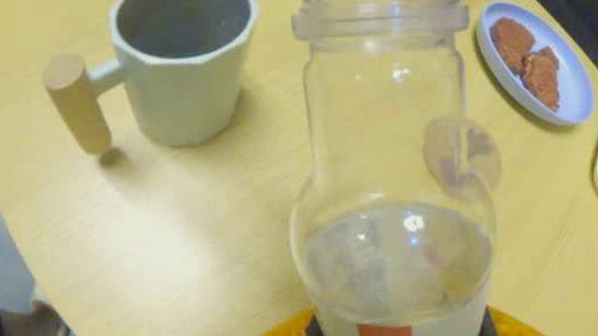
the table at (182,246) camera distance	247 mm.
depth of point (307,137)	298 mm.
point (273,58) distance to camera	322 mm.
point (501,188) distance from viewpoint	320 mm.
